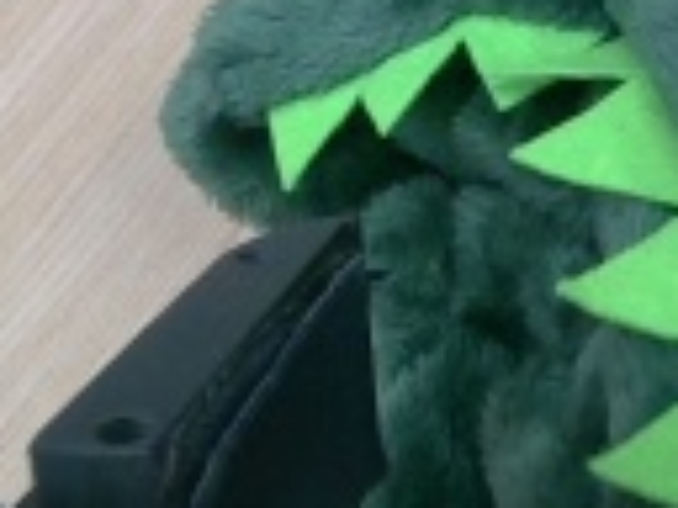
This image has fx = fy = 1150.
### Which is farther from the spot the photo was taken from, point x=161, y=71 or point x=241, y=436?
Point x=161, y=71.

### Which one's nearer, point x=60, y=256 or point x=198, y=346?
Point x=198, y=346.

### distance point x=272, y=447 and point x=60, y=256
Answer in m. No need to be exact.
0.17 m.

